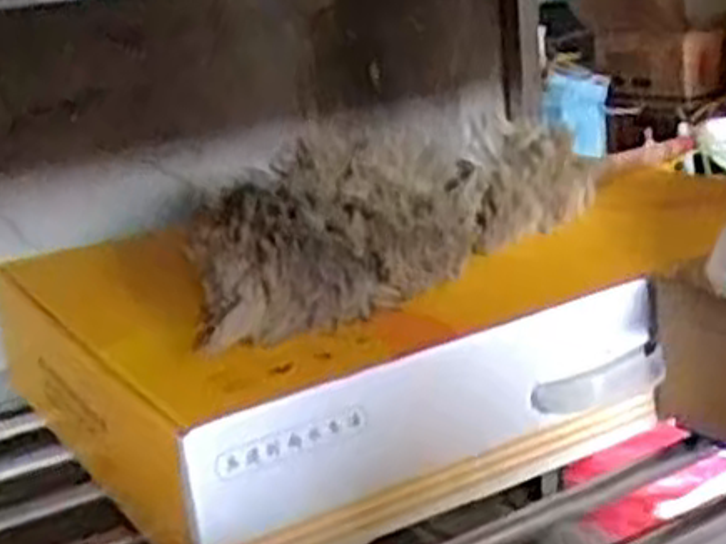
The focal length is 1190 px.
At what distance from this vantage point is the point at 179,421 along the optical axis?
0.664m

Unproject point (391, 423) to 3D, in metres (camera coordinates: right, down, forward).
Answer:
(0.017, 0.091, 0.723)

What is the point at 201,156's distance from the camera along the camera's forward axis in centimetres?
109.2

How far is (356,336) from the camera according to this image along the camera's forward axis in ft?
2.475

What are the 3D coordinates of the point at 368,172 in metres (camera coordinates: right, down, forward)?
(0.003, -0.066, 0.784)

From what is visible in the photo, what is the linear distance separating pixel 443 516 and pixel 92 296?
0.304 meters

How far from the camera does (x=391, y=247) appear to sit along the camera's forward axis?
2.502 ft

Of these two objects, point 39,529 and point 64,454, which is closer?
point 39,529

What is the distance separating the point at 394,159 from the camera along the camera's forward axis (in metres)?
0.810

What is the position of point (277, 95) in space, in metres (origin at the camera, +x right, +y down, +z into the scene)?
(-0.084, -0.174, 1.170)

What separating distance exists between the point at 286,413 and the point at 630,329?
271mm

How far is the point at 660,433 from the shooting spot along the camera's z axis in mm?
828

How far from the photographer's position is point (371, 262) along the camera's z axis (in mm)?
754

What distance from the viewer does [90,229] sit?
1.080m

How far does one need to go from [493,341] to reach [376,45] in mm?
442

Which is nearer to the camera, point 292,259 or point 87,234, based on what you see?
point 292,259

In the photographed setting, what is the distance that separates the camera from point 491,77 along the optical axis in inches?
45.32

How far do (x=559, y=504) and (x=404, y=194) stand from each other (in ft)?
0.752

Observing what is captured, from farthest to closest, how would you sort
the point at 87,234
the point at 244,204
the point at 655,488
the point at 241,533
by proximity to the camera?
the point at 87,234, the point at 655,488, the point at 244,204, the point at 241,533

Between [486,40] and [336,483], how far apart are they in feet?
1.683

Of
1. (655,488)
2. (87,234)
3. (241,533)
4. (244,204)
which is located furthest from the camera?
(87,234)

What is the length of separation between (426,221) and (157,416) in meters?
0.216

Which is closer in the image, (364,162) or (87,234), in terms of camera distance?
(364,162)
